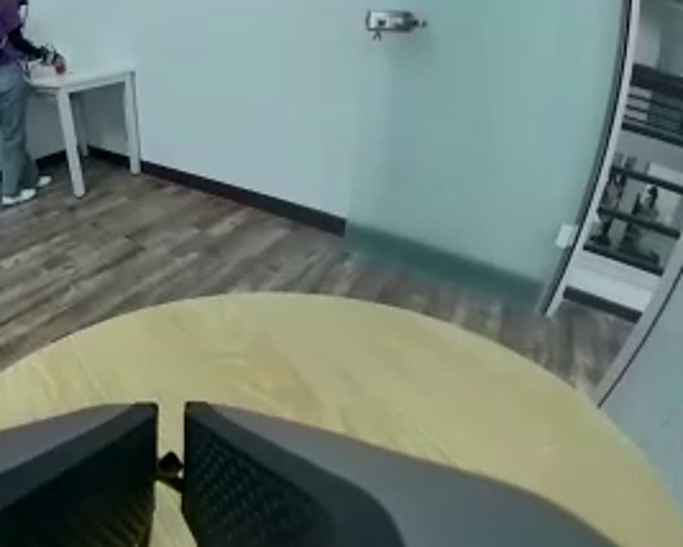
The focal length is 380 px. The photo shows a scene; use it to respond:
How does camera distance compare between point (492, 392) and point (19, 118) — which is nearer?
point (492, 392)

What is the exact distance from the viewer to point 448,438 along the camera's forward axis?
12.13 inches

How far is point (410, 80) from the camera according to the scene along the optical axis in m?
1.529

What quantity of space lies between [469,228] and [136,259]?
1488mm

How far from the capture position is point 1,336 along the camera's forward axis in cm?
105.8

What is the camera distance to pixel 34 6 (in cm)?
177.6

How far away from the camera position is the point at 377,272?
1874mm

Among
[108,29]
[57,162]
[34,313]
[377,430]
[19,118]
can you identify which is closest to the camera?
[377,430]

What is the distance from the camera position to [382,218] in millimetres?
1880

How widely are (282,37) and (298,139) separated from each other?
50.3 centimetres

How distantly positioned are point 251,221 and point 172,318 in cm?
179.8

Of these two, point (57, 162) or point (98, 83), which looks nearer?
point (98, 83)

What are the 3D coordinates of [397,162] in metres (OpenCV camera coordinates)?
(0.256, -0.468, 1.721)

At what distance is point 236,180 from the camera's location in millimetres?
2163

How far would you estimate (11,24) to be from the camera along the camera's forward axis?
1.379 metres

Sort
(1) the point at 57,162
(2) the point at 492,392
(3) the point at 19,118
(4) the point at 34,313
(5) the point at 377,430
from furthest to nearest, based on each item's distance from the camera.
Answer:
(1) the point at 57,162 > (3) the point at 19,118 > (4) the point at 34,313 > (2) the point at 492,392 > (5) the point at 377,430

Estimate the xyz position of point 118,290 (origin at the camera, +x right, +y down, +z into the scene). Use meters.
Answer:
(-0.906, 0.092, 1.435)

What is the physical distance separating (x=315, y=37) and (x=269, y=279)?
110.3cm

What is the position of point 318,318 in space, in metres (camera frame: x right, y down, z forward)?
(-0.021, 0.044, 0.391)

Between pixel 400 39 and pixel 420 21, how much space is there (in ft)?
0.364

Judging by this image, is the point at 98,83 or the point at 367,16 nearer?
the point at 367,16

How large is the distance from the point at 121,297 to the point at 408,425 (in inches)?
56.32

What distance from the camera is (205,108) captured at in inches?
78.49
